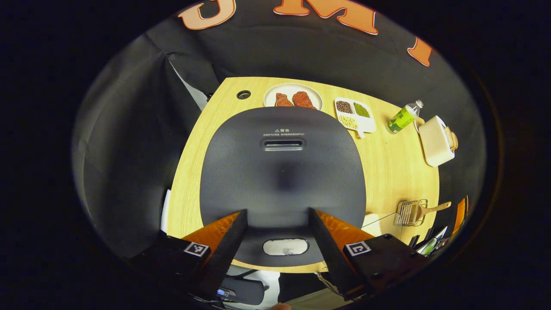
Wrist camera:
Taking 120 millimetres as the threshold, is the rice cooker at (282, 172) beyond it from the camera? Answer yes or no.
Yes

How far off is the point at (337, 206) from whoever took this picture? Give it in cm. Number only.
14.1

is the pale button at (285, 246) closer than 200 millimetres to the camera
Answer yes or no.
Yes

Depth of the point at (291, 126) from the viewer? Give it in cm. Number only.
17.8

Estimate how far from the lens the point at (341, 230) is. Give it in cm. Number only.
9.6

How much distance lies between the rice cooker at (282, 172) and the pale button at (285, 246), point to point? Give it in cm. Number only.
10.0

